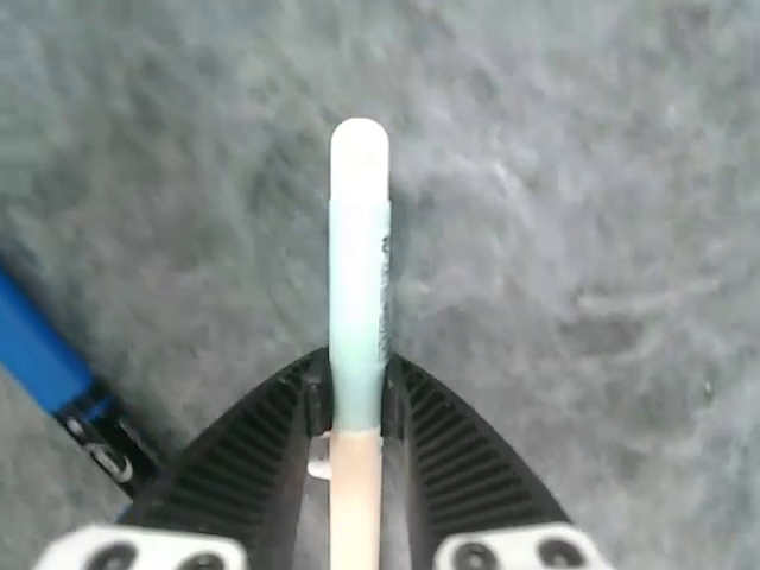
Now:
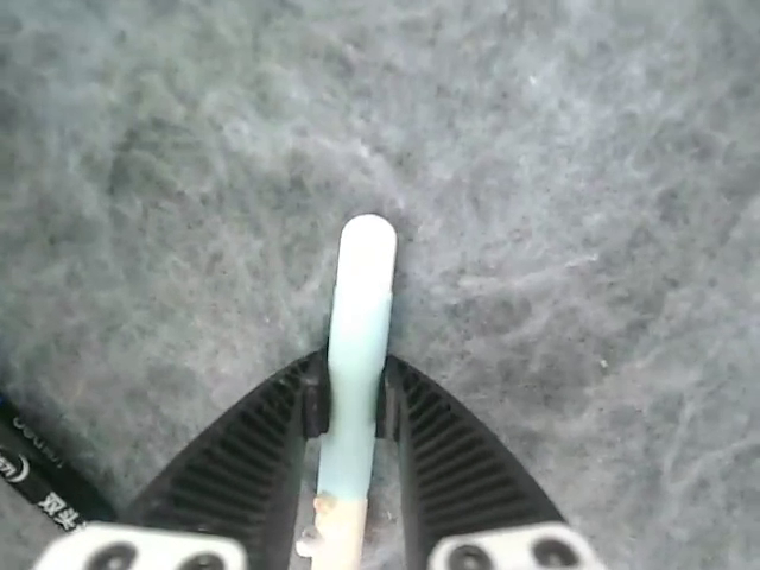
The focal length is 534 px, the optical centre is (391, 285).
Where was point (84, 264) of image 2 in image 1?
[214, 268]
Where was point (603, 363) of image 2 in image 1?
[708, 387]
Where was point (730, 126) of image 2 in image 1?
out of view
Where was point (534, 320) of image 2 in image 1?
[646, 342]
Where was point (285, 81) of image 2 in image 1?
[428, 100]
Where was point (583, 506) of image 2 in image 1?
[674, 526]
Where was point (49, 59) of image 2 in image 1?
[199, 67]
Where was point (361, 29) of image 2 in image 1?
[510, 52]
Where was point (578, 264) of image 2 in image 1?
[695, 290]
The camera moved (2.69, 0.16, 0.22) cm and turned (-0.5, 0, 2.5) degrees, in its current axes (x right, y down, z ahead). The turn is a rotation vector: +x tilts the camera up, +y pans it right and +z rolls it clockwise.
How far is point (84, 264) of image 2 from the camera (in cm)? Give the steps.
Same point in image 1: (214, 268)
Lens distortion: small
Corrected for the turn = (214, 268) rotated by (0.5, 0, -2.5) degrees = (213, 271)
Disparity in x = 213 - 84 = 129 px
Pixels from centre = 213 - 391 = -178 px
Depth = (focal length · move right - pixels from centre · move ahead) / disparity = (534 · 2.69 - (-178) · 0.22) / 129 = (1436.46 - (-39.16)) / 129 = 1475.62 / 129 = 11.4 cm
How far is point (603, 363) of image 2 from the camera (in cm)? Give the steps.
Same point in image 1: (708, 387)
Lens distortion: small
Corrected for the turn = (708, 387) rotated by (0.5, 0, -2.5) degrees = (712, 368)
Disparity in x = 712 - 603 = 109 px
Pixels from centre = 712 - 391 = 321 px
Depth = (focal length · move right - pixels from centre · move ahead) / disparity = (534 · 2.69 - 321 · 0.22) / 109 = (1436.46 - 70.62) / 109 = 1365.84 / 109 = 12.5 cm
